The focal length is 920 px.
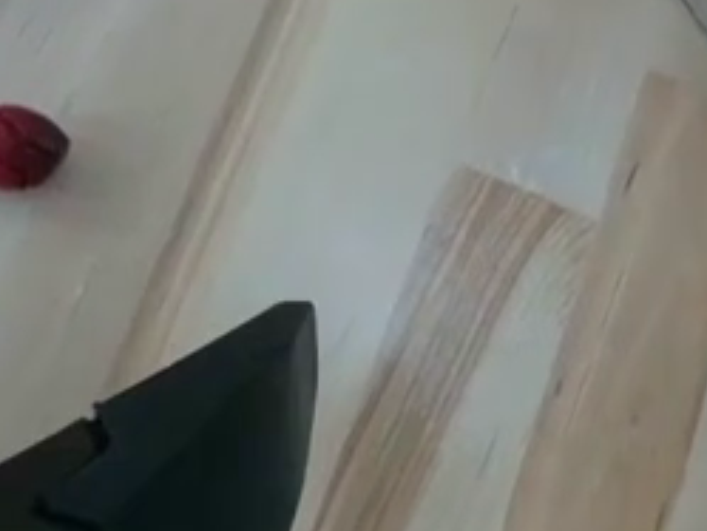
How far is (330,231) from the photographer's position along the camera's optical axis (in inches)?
9.15

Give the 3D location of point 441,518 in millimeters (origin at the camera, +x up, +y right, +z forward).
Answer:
(-61, 22, 229)

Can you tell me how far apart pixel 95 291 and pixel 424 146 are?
0.087m

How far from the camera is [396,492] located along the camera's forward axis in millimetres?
228

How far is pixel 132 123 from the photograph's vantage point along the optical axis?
0.748ft

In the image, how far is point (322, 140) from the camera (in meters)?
0.234

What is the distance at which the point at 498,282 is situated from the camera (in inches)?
9.32

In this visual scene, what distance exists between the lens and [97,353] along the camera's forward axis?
0.222 meters

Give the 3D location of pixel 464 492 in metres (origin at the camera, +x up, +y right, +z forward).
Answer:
(-0.056, 0.028, 0.231)

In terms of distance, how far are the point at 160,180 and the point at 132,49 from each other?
0.033 m

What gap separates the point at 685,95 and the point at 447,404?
11.0 cm

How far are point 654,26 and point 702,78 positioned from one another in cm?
2.0

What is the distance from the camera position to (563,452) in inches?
9.25

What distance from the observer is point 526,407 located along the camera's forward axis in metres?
0.235

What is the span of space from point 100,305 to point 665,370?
143 millimetres

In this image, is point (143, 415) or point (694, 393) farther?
point (694, 393)

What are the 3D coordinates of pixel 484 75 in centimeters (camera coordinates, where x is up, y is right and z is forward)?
(5.1, 3.5, 24.2)

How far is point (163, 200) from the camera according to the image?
8.95 inches

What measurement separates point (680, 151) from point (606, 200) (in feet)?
0.090

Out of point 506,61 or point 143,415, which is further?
point 506,61
